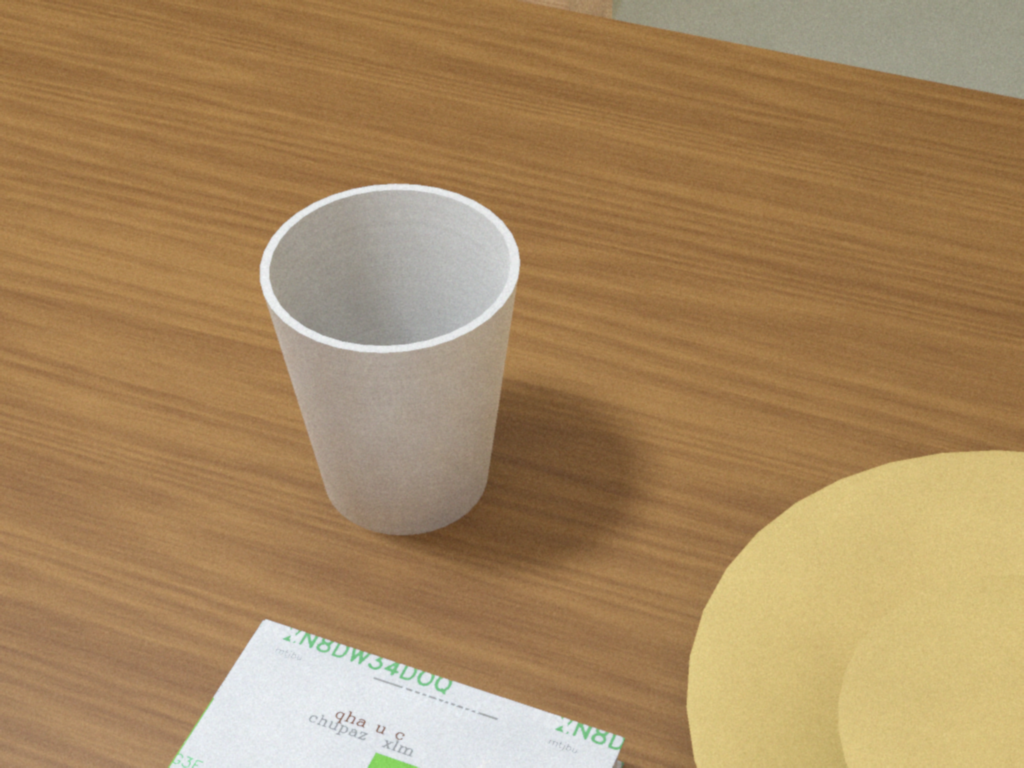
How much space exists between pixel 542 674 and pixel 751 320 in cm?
19.9

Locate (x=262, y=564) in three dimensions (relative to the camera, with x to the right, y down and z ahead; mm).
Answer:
(-90, 65, 678)

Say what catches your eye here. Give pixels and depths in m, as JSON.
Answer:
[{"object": "cup", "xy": [397, 400], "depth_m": 0.625}]

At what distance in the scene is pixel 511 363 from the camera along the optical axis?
29.60 inches

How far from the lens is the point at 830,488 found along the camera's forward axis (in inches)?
26.77

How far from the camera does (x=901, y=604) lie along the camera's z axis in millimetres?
655

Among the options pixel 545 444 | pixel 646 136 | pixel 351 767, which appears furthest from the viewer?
pixel 646 136

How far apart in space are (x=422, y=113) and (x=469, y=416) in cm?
26.6

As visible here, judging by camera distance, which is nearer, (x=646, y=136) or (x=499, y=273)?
(x=499, y=273)

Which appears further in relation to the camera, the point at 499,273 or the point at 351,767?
the point at 499,273

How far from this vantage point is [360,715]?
611 millimetres

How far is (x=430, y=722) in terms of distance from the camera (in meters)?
0.609

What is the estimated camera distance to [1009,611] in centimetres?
65.2

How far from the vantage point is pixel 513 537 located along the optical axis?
0.685m

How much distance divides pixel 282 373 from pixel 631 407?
5.50 inches

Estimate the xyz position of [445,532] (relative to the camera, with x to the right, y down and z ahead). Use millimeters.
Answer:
(-24, 54, 687)

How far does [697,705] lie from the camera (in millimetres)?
612

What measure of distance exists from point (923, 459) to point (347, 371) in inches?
8.66
